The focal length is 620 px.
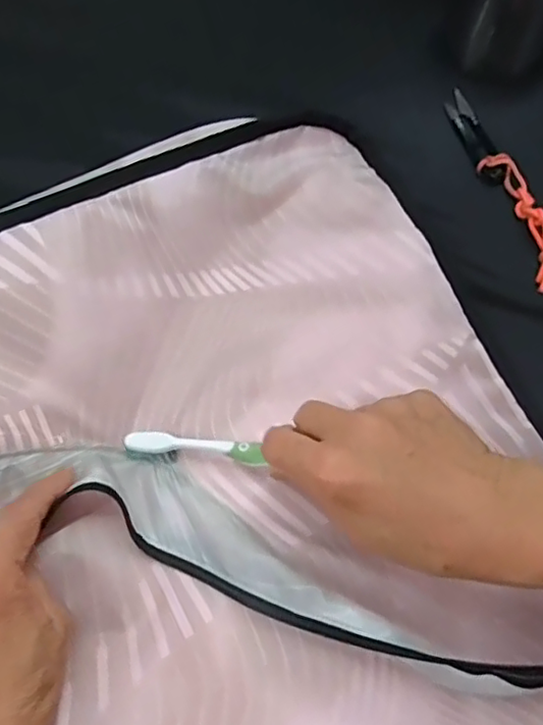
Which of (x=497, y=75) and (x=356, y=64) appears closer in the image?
(x=497, y=75)

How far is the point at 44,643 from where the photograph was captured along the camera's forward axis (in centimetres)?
29.3

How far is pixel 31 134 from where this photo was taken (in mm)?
549

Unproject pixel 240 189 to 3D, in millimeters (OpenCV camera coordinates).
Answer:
(-20, -114, 404)

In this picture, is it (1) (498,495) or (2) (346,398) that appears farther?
(2) (346,398)

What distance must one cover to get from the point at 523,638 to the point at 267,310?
236mm

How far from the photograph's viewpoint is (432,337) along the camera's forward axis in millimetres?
375

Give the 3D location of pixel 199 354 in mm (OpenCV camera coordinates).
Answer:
(-46, -5, 394)

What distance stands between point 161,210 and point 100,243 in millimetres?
44

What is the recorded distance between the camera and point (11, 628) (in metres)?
0.286

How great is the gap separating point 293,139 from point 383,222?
8.6cm

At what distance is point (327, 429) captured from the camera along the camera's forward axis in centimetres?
30.2

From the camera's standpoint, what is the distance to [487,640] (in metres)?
0.320

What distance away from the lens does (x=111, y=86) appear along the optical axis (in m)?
0.563

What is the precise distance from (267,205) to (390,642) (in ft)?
0.895

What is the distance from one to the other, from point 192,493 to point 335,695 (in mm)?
130

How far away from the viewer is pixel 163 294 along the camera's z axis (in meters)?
0.399

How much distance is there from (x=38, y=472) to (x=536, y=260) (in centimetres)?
36.8

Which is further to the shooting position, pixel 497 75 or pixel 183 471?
pixel 497 75

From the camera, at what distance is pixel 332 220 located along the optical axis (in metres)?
0.404

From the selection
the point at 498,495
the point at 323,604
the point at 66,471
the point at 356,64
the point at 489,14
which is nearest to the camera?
the point at 498,495

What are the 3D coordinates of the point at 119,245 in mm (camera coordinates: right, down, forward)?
(-94, -73, 389)

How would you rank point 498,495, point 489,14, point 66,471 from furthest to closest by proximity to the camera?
1. point 489,14
2. point 66,471
3. point 498,495
